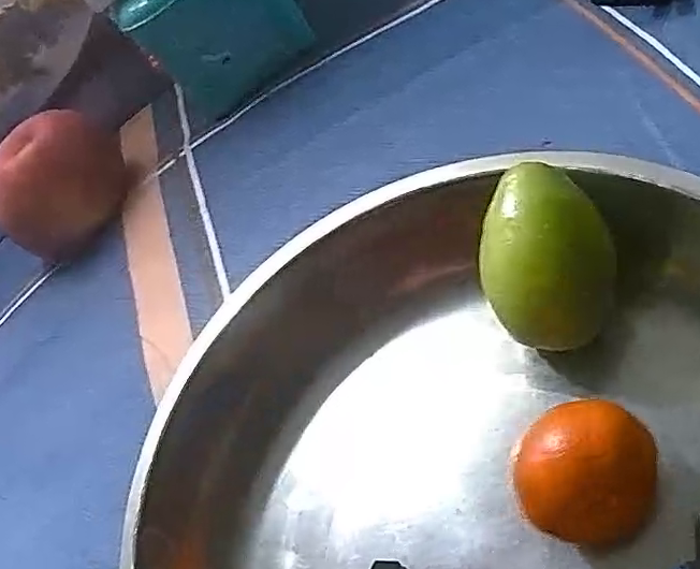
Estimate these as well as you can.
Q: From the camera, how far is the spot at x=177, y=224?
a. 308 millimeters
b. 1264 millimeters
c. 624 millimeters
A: a
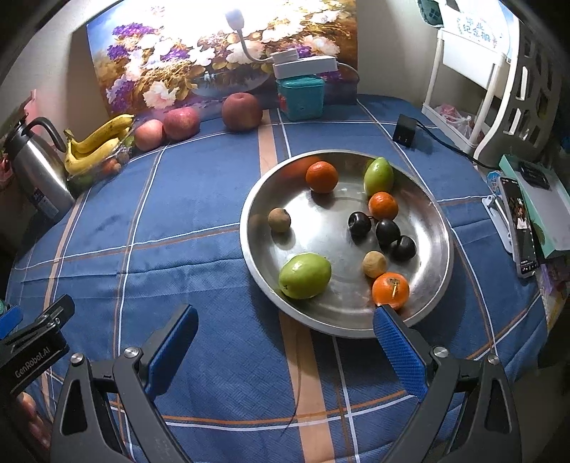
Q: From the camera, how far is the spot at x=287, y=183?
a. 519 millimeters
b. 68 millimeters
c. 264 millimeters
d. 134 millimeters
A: c
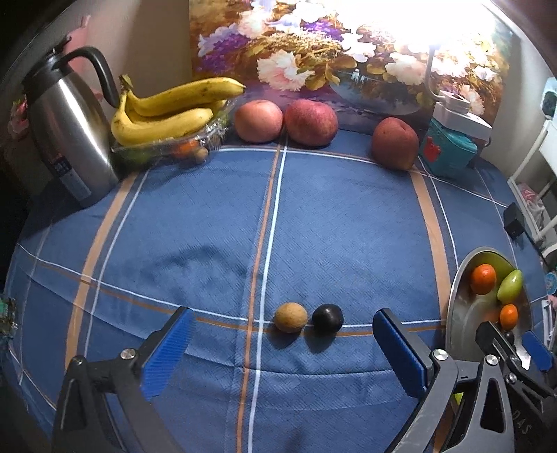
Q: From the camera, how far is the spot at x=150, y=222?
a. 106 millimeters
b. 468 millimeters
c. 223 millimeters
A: c
